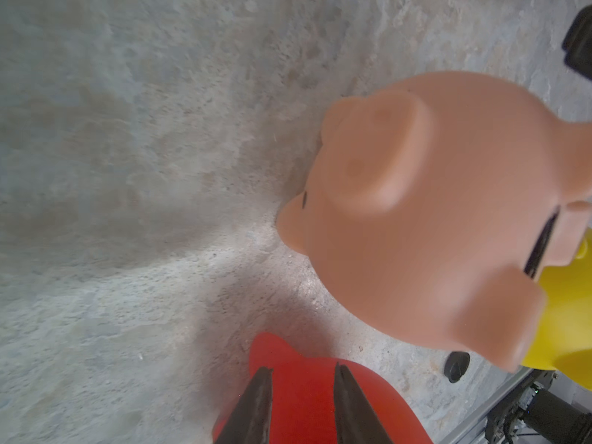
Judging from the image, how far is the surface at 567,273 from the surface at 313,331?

approximately 18cm

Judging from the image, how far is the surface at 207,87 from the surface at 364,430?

approximately 13cm

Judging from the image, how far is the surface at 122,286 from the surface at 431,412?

approximately 35cm

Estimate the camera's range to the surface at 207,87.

approximately 11cm

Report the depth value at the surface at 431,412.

approximately 28cm

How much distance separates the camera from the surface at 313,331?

approximately 17cm

